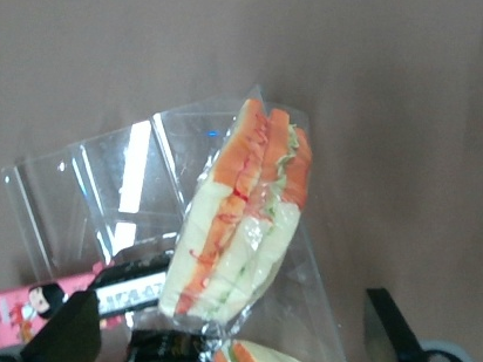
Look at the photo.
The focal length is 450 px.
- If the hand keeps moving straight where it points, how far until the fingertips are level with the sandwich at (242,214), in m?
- 0.055 metres
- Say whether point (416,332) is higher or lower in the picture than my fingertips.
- lower
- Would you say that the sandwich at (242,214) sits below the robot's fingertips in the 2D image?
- no
